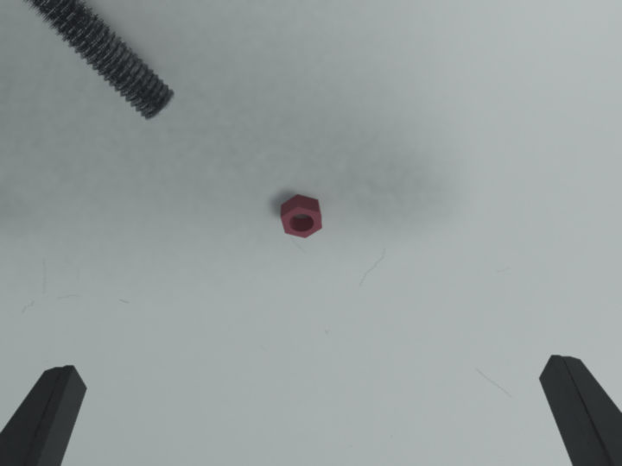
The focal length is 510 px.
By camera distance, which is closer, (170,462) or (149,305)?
(149,305)

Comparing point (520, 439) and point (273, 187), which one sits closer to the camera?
point (273, 187)

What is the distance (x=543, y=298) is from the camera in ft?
0.524

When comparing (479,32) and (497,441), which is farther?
(497,441)

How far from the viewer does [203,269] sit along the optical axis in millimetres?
147

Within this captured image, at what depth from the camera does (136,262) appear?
0.475ft

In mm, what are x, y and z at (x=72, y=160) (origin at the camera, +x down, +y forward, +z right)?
(-17, 120, -56)

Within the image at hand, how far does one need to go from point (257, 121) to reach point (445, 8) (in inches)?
1.75

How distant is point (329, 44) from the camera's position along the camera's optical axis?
10.1 cm

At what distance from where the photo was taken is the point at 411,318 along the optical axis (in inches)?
6.53

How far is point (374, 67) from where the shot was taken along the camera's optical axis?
4.13 inches

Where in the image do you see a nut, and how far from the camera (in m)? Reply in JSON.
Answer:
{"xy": [301, 223], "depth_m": 0.132}

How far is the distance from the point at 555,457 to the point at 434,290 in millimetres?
153

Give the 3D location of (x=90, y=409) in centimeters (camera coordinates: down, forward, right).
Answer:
(7.1, 20.5, -8.8)

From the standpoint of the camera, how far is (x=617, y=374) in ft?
0.634

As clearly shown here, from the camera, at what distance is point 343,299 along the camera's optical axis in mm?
158

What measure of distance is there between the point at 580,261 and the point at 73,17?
14.0 cm

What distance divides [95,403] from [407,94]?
0.558 ft
